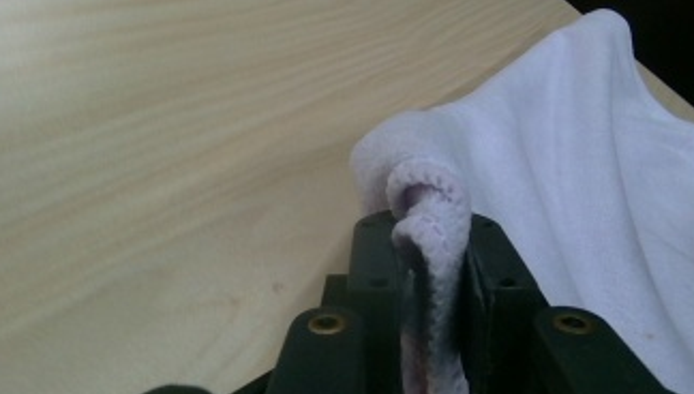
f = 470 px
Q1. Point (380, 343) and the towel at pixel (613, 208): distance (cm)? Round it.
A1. 20

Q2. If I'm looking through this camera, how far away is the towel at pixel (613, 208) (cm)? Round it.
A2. 22

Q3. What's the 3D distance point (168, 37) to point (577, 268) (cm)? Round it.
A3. 21

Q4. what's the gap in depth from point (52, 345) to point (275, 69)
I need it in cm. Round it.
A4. 10

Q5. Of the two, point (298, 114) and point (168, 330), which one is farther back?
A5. point (298, 114)

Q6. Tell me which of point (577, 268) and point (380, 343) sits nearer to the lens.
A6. point (380, 343)

